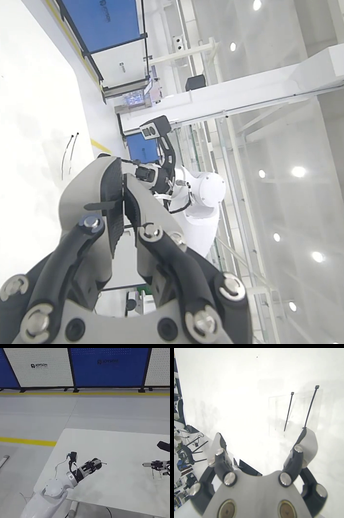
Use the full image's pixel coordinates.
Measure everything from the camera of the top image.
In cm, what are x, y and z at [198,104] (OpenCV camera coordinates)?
(33.4, -99.0, 331.0)

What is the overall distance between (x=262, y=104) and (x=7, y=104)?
347.5cm

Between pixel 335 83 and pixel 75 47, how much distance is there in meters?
3.039

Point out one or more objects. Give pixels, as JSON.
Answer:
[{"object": "zip tie", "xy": [73, 147]}]

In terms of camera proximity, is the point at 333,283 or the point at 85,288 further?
the point at 333,283

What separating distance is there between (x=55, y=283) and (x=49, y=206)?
1.180 ft

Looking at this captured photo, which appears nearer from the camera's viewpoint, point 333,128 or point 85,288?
point 85,288

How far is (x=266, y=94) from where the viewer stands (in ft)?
10.641

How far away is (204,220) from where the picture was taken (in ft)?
1.655

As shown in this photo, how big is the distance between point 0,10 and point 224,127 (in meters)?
4.748

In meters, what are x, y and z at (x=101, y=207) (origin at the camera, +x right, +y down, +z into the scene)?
(-0.034, 0.017, 0.097)

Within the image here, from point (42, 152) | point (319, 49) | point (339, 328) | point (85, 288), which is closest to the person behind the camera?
point (85, 288)

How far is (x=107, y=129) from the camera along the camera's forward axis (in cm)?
268.7

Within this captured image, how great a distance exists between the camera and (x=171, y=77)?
13.675 feet

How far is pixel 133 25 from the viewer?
1939 millimetres

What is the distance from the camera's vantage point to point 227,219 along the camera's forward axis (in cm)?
510.8

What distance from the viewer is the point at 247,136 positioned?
15.198 feet

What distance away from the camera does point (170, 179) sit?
44.1cm
